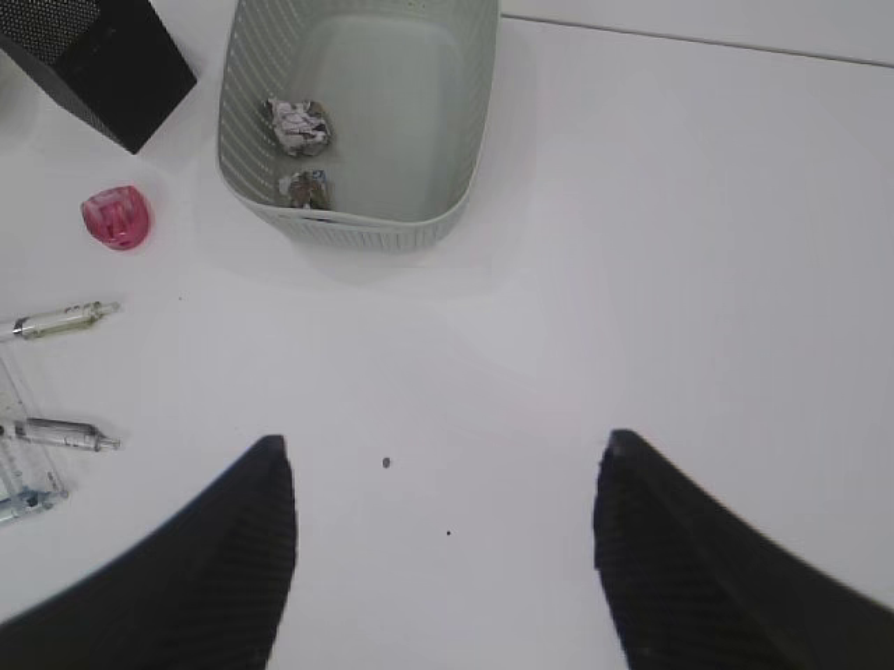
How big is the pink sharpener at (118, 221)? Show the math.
Physical size ≈ 4.2 cm
Endpoints: (108, 189), (128, 249)
Apparent size = √((128 − 108)² + (249 − 189)²) = 63 px
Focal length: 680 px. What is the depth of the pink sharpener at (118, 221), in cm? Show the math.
Distance = focal length × physical size ÷ apparent size = 680 × 4.2 ÷ 63 = 45.3 cm
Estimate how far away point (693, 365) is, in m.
0.459
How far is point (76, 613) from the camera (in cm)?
6.9
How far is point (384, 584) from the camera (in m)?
0.425
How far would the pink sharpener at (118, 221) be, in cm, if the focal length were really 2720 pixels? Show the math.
Distance = focal length × physical size ÷ apparent size = 2720 × 4.2 ÷ 63 = 181.3 cm
